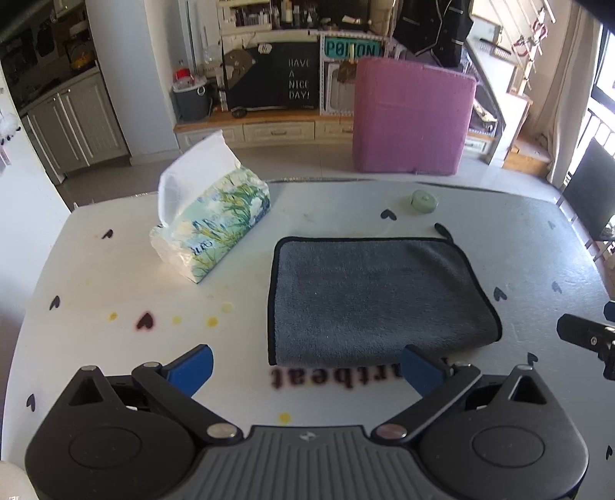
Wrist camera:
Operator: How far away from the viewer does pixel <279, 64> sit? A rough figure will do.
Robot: 142 centimetres.
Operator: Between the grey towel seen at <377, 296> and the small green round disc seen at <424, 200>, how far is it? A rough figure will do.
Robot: 23 centimetres.
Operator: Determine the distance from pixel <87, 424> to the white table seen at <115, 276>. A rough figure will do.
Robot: 43 centimetres.
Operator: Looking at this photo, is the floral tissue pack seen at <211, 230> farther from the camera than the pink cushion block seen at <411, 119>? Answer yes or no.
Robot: No.
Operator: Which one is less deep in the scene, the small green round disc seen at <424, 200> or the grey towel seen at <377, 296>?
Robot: The grey towel.
